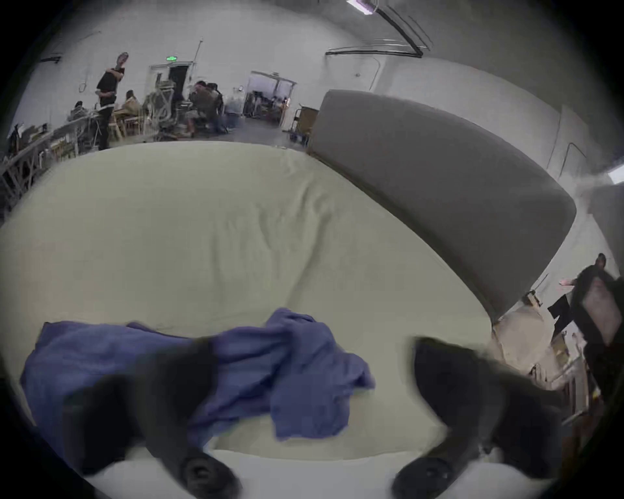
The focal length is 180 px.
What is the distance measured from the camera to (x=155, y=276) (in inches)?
8.62

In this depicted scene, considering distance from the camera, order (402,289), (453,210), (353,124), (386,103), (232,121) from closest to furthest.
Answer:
1. (402,289)
2. (453,210)
3. (386,103)
4. (353,124)
5. (232,121)

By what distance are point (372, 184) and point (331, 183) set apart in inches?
8.15

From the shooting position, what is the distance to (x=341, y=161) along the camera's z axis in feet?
3.198

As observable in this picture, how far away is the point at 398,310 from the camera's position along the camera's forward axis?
1.081ft

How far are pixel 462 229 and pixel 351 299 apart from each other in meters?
0.527

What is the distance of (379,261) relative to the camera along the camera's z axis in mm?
440

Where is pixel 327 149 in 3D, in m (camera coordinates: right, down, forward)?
(0.094, -0.637, 1.060)

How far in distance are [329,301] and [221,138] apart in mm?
4339

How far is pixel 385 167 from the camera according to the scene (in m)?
0.749

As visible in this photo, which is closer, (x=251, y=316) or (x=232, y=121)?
(x=251, y=316)

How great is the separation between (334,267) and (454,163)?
60.1 cm

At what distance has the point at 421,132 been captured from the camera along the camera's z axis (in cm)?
56.8

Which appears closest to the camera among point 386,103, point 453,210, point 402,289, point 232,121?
point 402,289

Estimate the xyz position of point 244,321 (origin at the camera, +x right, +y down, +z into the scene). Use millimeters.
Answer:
(-91, 97, 228)

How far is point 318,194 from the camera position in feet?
2.119

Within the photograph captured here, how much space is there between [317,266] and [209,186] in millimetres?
393

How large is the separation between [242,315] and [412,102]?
95.5cm

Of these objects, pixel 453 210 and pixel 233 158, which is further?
pixel 233 158

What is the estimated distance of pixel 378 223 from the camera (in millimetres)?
618

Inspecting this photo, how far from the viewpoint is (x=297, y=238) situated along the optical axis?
0.405m

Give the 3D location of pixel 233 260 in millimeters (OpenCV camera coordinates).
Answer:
(-136, 18, 302)

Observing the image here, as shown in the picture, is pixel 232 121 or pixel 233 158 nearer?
pixel 233 158
